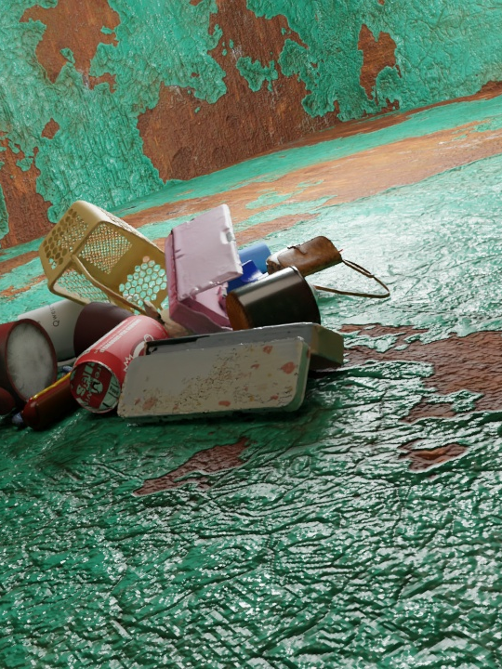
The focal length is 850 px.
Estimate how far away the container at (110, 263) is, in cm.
118.8
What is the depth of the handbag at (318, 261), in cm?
109.7
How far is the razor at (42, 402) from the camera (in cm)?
104.6
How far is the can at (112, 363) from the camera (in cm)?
98.4
